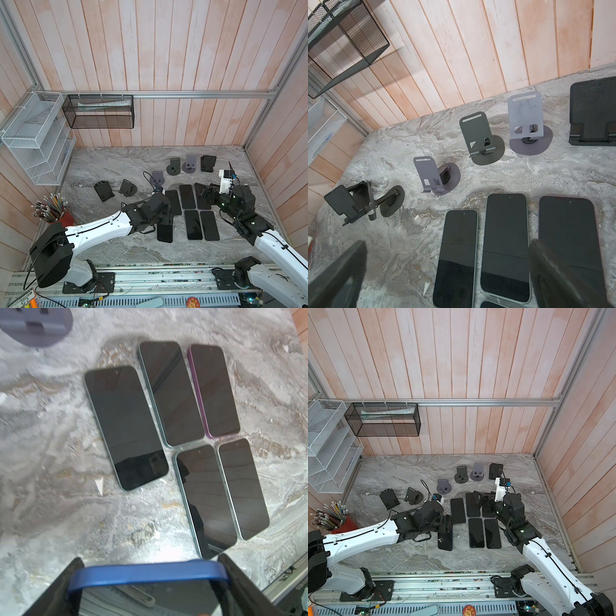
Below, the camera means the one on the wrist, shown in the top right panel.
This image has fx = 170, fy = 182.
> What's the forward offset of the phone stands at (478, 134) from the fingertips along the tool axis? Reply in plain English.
The along-axis distance from the fingertips to the phone stands at (478, 134) works out to 11.1 inches.
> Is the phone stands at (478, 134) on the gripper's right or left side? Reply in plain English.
The lateral correction needed for the phone stands at (478, 134) is to the right.
